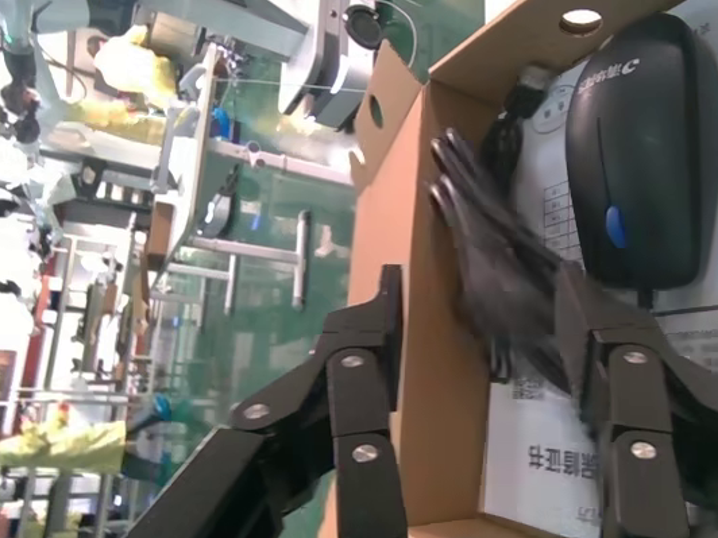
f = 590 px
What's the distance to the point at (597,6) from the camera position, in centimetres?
I'd say 24.0 centimetres.
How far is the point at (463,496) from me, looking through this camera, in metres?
0.302 metres or so.
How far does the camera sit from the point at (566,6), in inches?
About 9.6 inches from the camera.
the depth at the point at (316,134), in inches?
About 110.0 inches from the camera.
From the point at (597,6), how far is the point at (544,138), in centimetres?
Best guess: 7.1 centimetres.
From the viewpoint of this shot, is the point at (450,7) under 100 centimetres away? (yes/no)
no
